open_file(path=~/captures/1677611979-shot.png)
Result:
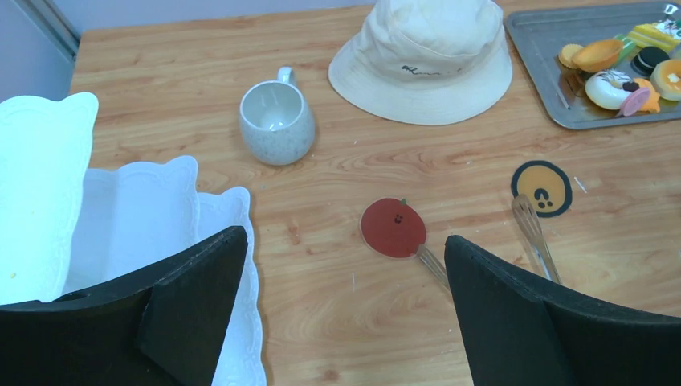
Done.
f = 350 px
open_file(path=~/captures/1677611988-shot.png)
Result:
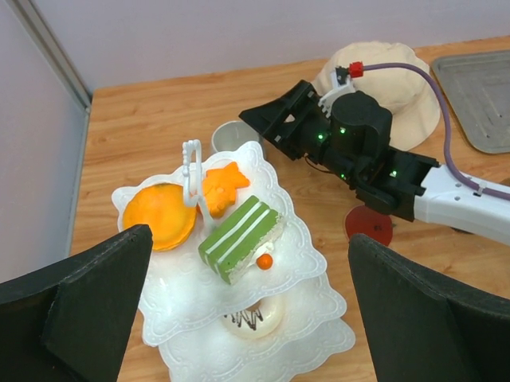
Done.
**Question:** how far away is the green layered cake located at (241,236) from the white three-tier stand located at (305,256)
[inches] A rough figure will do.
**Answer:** I'd say 2 in.

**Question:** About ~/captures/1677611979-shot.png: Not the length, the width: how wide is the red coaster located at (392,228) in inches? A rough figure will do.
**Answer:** Just about 3 in.

